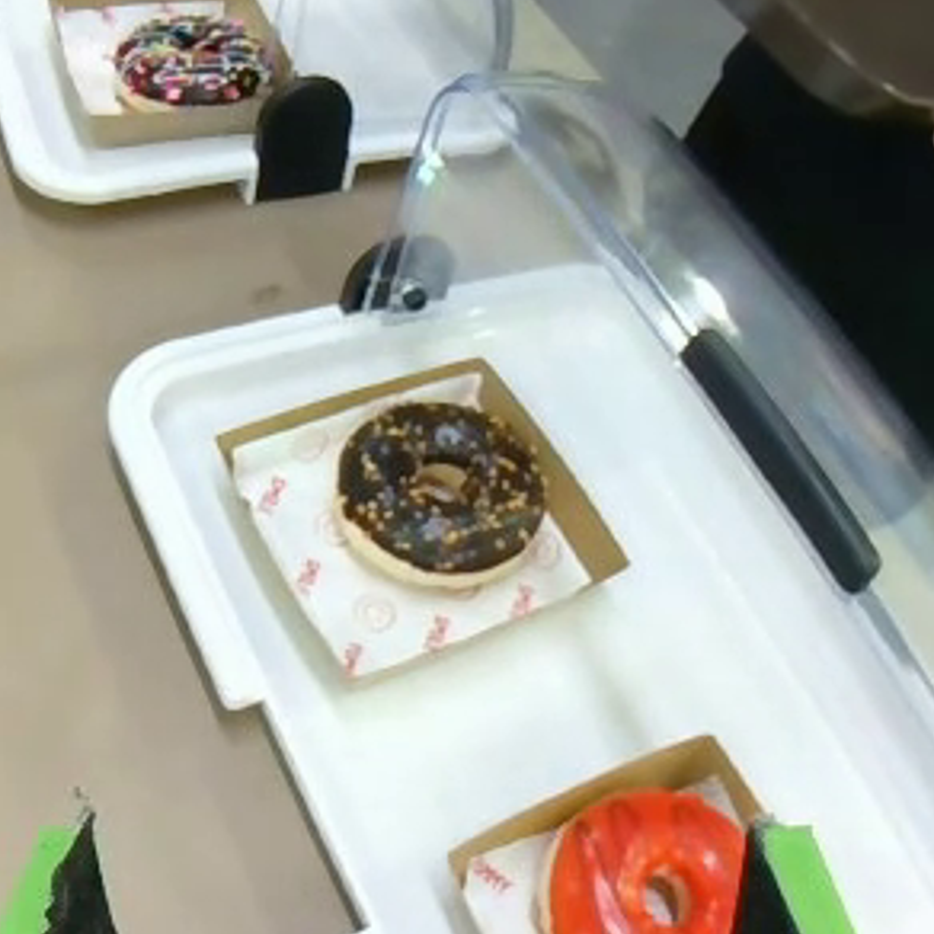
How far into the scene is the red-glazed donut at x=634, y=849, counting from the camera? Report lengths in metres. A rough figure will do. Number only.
0.42
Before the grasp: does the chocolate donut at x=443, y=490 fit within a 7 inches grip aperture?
Yep
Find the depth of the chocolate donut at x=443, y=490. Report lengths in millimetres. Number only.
505
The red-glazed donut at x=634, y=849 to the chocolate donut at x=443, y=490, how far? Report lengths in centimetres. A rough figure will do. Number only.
18
